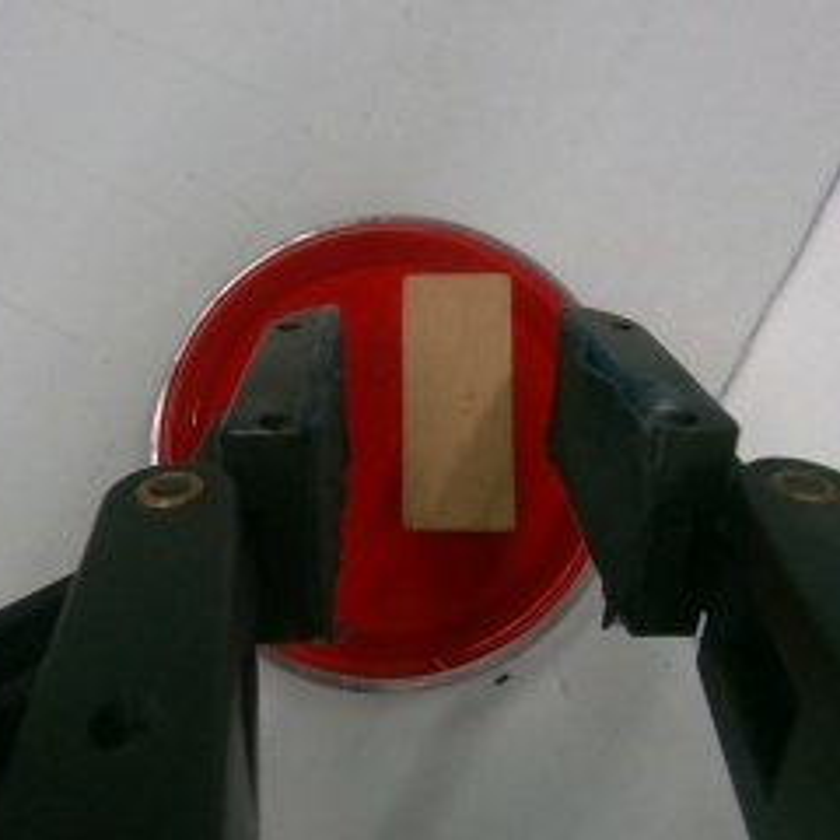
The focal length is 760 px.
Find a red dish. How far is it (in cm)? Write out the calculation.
Pixel: (449, 596)
Edges: (351, 224), (383, 685)
Apparent size = √((383 - 351)² + (685 - 224)²) = 462 px
Actual size ≈ 7.8 cm
Depth = focal length × actual size / apparent size = 760 × 7.8 / 462 = 12.8 cm
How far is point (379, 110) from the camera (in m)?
0.15
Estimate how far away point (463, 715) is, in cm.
13.3
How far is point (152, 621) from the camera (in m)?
0.06
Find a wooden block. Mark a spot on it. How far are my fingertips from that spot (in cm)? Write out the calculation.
Where the fingertips would meet: at (443, 387), depth ≈ 10.8 cm
Wooden block: at (456, 306), depth ≈ 9.8 cm
Forward = object depth - fingertip depth = 9.8 - 10.8 = -1.0 cm
Right of the fingertips ≈ 0.1 cm
Down from the fingertips ≈ -1.0 cm
Distance = √(forward² + right² + down²) = √((-1.0)² + 0.1² + (-1.0)²) = 1.4 cm
